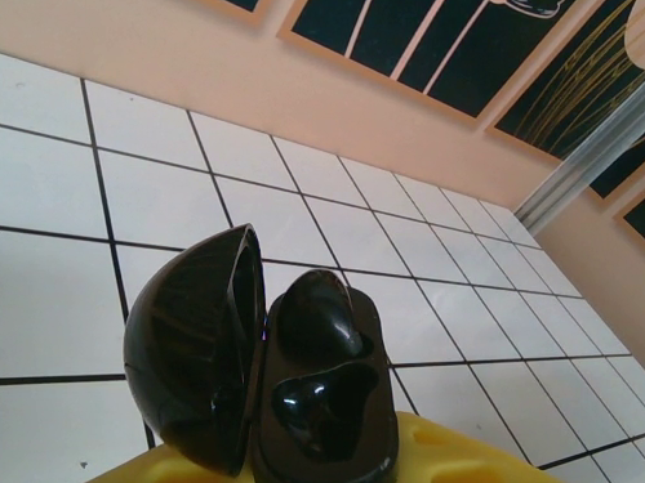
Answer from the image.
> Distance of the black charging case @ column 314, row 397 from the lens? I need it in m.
About 0.076 metres
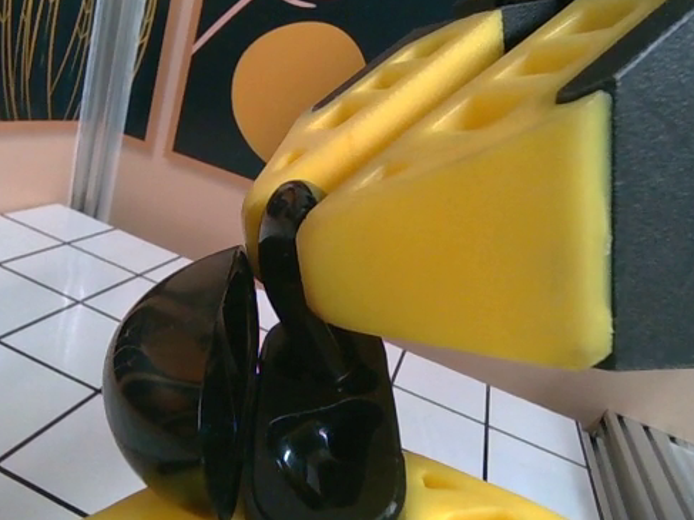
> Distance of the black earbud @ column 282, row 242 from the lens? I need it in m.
About 0.081 metres
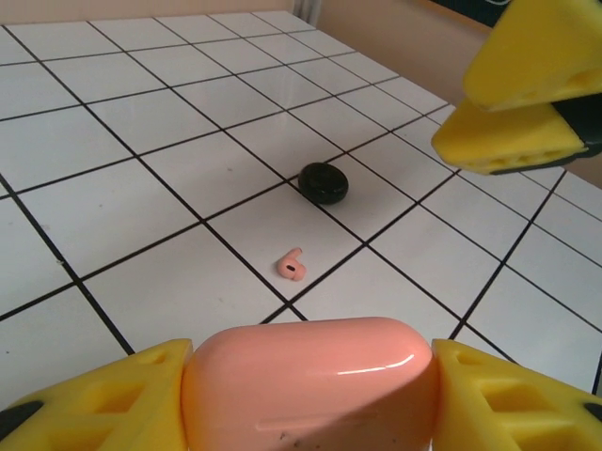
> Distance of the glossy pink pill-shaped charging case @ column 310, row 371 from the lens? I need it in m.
About 0.076 metres
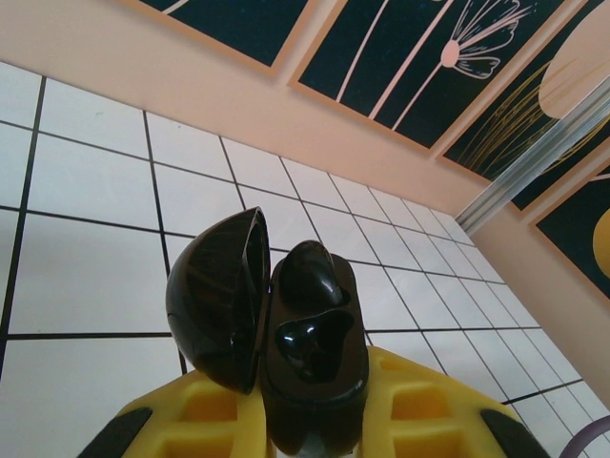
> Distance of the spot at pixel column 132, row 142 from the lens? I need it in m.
About 0.391 metres
